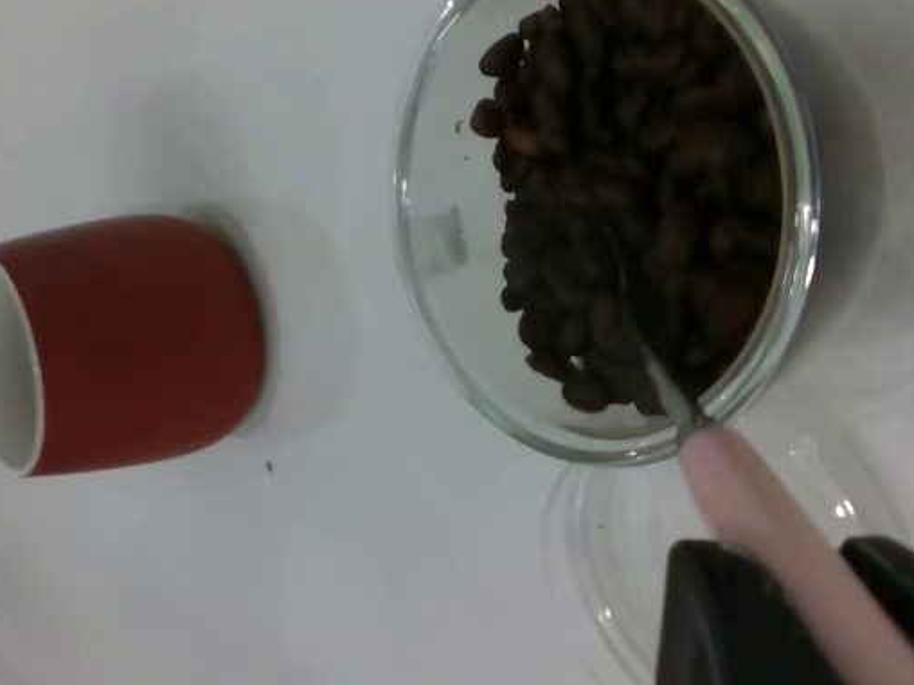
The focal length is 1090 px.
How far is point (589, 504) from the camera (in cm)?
29.1
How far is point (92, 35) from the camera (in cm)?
46.4
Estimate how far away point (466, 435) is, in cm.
32.4
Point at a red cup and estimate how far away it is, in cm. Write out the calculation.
Pixel: (114, 331)
Edges: (90, 223), (135, 463)
Span in pixels = √((135 − 90)² + (463 − 223)²) = 244 px
Physical span ≈ 8.7 cm
Depth = focal length × physical span / span in pixels = 1090 × 8.7 / 244 = 38.9 cm
